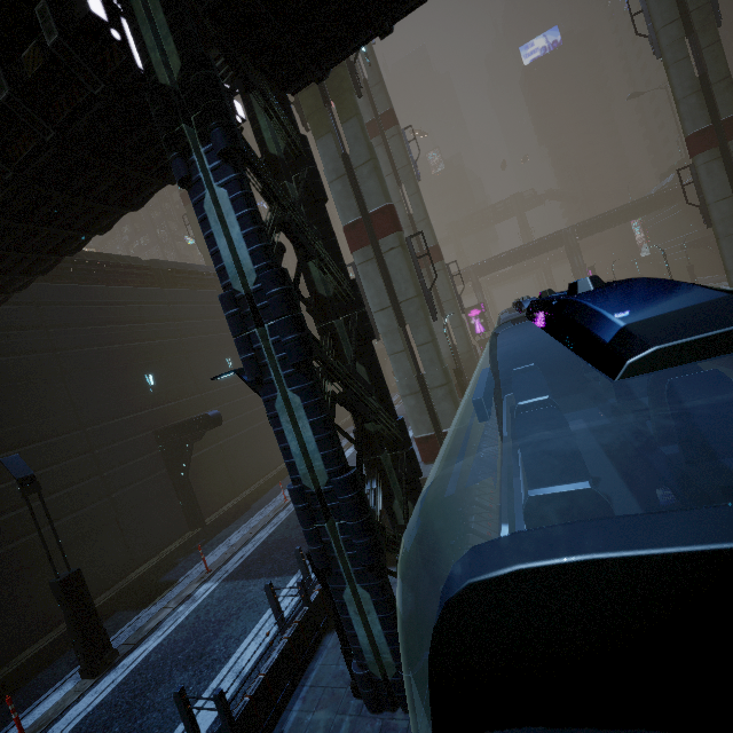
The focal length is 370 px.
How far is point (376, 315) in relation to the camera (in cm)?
1477

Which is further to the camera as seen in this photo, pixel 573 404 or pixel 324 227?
pixel 324 227

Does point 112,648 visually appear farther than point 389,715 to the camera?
Yes

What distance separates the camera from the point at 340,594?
5461mm

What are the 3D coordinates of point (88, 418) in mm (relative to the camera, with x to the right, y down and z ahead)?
(-11148, 2092, 14711)

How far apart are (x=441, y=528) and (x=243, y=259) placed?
8.53 metres

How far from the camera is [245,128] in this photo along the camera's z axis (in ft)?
180

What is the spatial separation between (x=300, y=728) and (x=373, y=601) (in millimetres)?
2585

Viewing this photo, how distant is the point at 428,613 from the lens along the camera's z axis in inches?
282

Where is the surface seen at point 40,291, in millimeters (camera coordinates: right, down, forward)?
(-12718, -2928, 14305)

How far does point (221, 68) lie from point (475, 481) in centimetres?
1104

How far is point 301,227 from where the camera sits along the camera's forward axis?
20.1 feet

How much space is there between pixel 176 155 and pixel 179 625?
1103cm

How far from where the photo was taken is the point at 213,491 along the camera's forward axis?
1891 centimetres

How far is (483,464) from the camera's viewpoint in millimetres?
11266

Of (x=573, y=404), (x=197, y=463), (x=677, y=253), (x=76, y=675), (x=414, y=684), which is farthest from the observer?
(x=677, y=253)

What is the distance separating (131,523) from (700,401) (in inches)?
719

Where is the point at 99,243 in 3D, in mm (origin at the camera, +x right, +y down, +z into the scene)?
(-44511, -20492, 61000)

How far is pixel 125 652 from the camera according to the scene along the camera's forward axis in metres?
9.28

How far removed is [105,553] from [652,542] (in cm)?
1811

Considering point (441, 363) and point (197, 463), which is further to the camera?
point (197, 463)

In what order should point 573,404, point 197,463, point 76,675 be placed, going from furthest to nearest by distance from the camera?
point 197,463 > point 76,675 > point 573,404

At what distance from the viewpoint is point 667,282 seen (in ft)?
5.79
